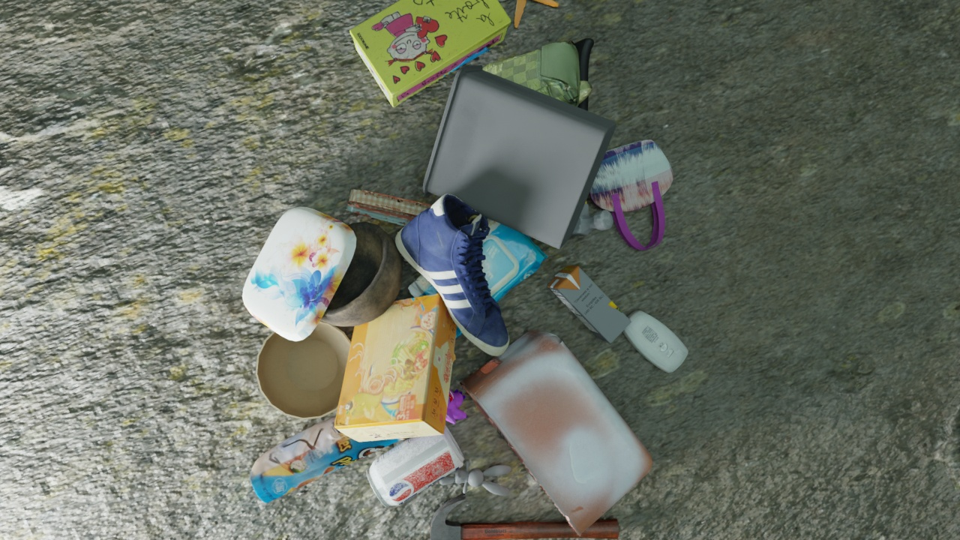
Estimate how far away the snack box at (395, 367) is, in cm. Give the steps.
Edges: (399, 299), (399, 439)
Physical size across the line of sight ~ 20.2 cm
Size in the image = 439 - 299 = 140 px
Focal length ~ 690 px
Depth = focal length * physical size / size in the image = 690 * 20.2 / 140 = 99.6 cm
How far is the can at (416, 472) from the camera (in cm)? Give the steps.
Edges: (373, 490), (454, 439)
Physical size across the line of sight ~ 14.7 cm
Size in the image = sqrt((454 - 373)**2 + (490 - 439)**2) = 96 px
Depth = focal length * physical size / size in the image = 690 * 14.7 / 96 = 105.7 cm
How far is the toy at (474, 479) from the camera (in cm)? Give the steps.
Edges: (438, 484), (507, 488)
Physical size across the line of sight ~ 10.9 cm
Size in the image = sqrt((507 - 438)**2 + (488 - 484)**2) = 69 px
Depth = focal length * physical size / size in the image = 690 * 10.9 / 69 = 109.0 cm
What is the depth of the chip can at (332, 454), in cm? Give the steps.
Edges: (263, 501), (395, 439)
Physical size across the line of sight ~ 22.1 cm
Size in the image = sqrt((395 - 263)**2 + (501 - 439)**2) = 146 px
Depth = focal length * physical size / size in the image = 690 * 22.1 / 146 = 104.4 cm
